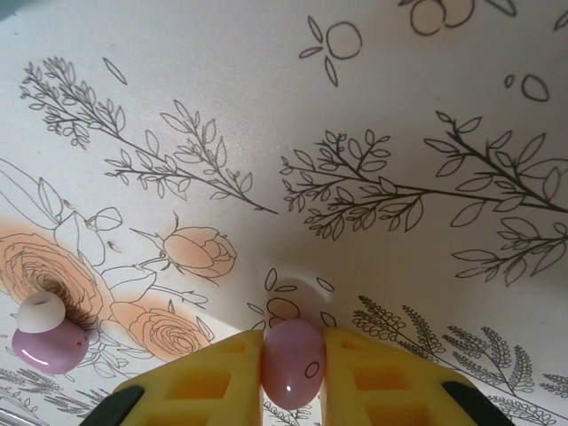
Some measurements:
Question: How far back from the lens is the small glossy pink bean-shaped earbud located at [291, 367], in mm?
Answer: 77 millimetres.

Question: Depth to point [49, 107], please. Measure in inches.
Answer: 2.9 inches.

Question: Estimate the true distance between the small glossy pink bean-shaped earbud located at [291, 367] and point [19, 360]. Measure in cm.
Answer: 12.7 centimetres.

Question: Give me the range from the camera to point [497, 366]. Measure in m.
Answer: 0.085 metres.

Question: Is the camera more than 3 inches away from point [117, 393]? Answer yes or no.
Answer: No.

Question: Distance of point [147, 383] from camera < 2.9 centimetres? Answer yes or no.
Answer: No.

